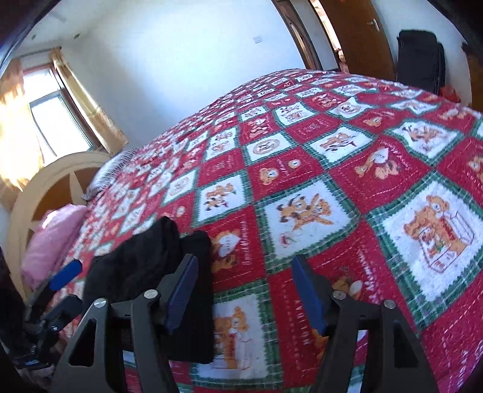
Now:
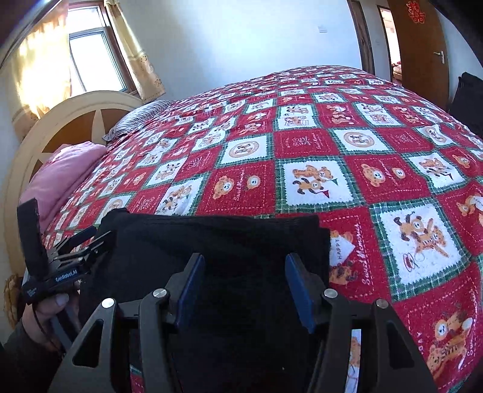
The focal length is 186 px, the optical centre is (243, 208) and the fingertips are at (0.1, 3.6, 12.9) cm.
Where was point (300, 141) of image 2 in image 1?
[217, 166]
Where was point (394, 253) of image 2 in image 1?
[271, 235]
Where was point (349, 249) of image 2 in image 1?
[236, 241]
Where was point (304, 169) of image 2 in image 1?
[214, 190]
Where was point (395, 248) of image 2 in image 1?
[273, 231]
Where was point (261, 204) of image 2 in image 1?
[182, 226]
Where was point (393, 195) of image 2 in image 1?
[280, 187]
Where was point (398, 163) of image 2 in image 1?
[296, 154]
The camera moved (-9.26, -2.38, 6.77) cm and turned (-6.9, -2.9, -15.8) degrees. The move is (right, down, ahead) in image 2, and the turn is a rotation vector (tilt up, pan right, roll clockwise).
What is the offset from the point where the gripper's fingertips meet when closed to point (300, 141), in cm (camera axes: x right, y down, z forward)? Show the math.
Same point in image 1: (217, 166)
Lens distortion: too large to triangulate
Depth by eye ≈ 26.8 cm
Right of the camera ≈ 9.0 cm
Down from the camera ≈ -10.4 cm
Offset = (right, down, depth) - fingertips = (9.0, -10.4, 26.8) - (0.1, 3.6, 12.9) = (8.9, -14.0, 13.9) cm
Would closing now pinch that exact spot? no
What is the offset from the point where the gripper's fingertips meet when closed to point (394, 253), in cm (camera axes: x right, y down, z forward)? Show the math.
Same point in image 1: (271, 235)
Lens distortion: too large to triangulate
Depth by eye ≈ 11.2 cm
Right of the camera ≈ 12.4 cm
Down from the camera ≈ 3.7 cm
Offset = (right, down, depth) - fingertips = (12.4, 3.7, 11.2) - (0.1, 3.6, 12.9) = (12.3, 0.1, -1.7) cm
Would closing now pinch that exact spot? no
